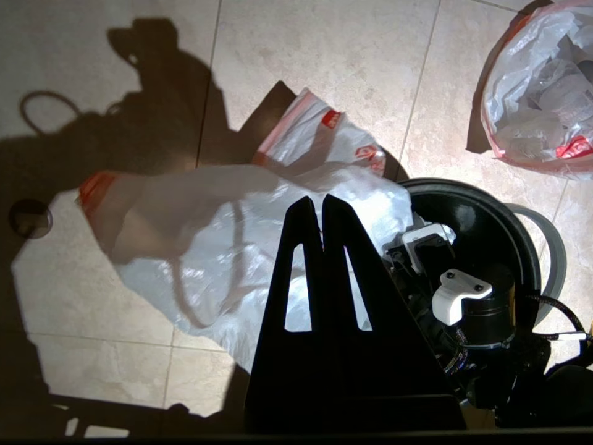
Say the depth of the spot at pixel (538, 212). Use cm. Looks like 67.3 centimetres.
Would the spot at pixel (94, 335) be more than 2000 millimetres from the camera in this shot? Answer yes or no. no
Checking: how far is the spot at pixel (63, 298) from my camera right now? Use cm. About 59.1 centimetres from the camera.
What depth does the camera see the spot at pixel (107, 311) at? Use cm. Somewhere near 60.6 centimetres.
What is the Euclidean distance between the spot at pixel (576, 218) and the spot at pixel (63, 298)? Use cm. Looks like 82.6 centimetres.
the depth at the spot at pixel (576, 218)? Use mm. Roughly 685 millimetres from the viewpoint.
